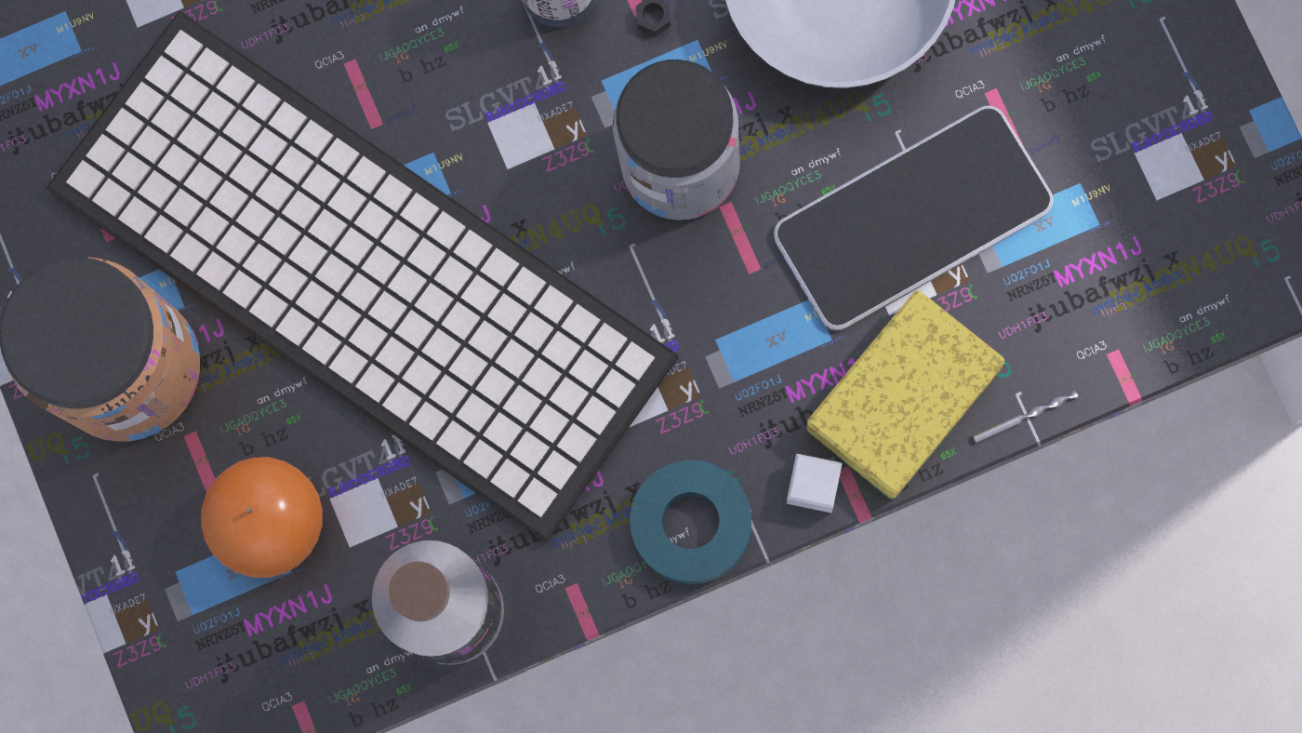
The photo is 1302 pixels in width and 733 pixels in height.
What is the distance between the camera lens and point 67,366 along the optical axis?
4.601 feet

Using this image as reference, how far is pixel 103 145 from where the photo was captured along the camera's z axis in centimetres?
153.0

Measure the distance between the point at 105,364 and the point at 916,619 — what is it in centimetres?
95.1

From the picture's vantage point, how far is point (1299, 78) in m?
1.79

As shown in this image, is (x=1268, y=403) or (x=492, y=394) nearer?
(x=492, y=394)

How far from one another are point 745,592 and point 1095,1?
0.78 metres

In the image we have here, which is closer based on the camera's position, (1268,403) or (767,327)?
(767,327)

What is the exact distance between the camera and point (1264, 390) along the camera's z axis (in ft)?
7.21

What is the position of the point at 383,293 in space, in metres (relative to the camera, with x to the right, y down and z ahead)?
(-0.153, -0.042, 1.509)

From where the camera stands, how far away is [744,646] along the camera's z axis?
2179 millimetres

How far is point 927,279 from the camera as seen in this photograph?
4.942ft

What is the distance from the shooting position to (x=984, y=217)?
151.0 centimetres

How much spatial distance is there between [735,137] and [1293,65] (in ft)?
1.75

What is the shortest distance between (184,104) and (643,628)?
31.31 inches

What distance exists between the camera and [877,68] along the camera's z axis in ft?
4.97

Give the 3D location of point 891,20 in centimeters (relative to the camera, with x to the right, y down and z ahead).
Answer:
(14.0, -20.1, 153.5)
